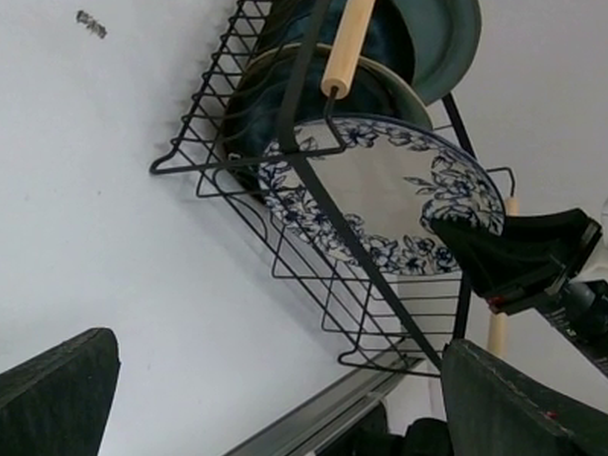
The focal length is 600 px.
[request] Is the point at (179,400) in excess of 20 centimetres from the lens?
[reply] yes
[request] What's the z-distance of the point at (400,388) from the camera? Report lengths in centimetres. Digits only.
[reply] 92.0
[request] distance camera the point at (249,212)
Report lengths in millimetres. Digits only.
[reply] 625
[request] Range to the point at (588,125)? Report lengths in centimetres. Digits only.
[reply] 86.9
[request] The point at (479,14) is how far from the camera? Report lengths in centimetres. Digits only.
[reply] 62.0
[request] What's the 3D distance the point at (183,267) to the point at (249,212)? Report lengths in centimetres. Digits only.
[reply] 11.6
